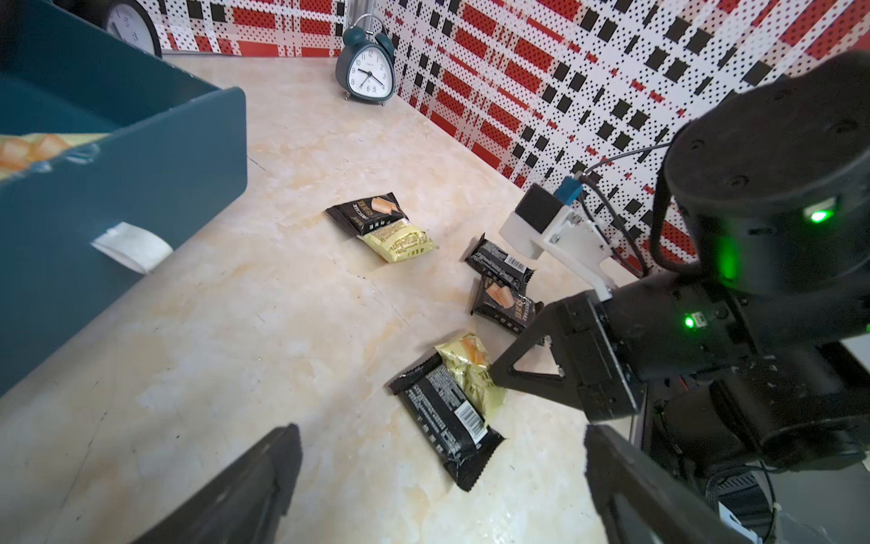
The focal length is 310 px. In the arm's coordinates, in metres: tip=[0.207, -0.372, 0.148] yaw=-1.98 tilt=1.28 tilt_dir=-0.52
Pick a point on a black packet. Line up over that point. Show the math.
Black packet: pixel (463, 443)
Where the gripper would land: (362, 520)
Gap right in the picture ≈ 0.065 m
Gap up in the picture ≈ 0.044 m
Picture right, in the arm's axes = (cos(yaw), sin(yaw)) = (cos(-1.98), sin(-1.98)) = (-0.398, -0.917)
Picture up, in the arm's axes = (-sin(yaw), cos(yaw)) = (0.917, -0.398)
Move = gap right × picture right + gap up × picture up = 0.065 × (-0.398, -0.917) + 0.044 × (0.917, -0.398) = (0.014, -0.077) m
Goal = tip + move = (0.207, -0.372) + (0.014, -0.077) = (0.221, -0.449) m
Length of the move = √(0.014² + (-0.077)²) = 0.078 m
Already lined up (within 0.02 m)? 0.078 ≥ 0.02, so no
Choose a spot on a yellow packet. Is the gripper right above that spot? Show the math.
Yellow packet: pixel (400, 242)
Where the gripper would land: (362, 520)
Gap right in the picture ≈ -0.004 m
Gap up in the picture ≈ 0.202 m
Picture right, in the arm's axes = (cos(yaw), sin(yaw)) = (cos(-1.98), sin(-1.98)) = (-0.398, -0.917)
Picture up, in the arm's axes = (-sin(yaw), cos(yaw)) = (0.917, -0.398)
Move = gap right × picture right + gap up × picture up = -0.004 × (-0.398, -0.917) + 0.202 × (0.917, -0.398) = (0.187, -0.077) m
Goal = tip + move = (0.207, -0.372) + (0.187, -0.077) = (0.394, -0.449) m
Length of the move = √(0.187² + (-0.077)²) = 0.202 m
Lined up (within 0.02 m)? 0.202 ≥ 0.02, so no
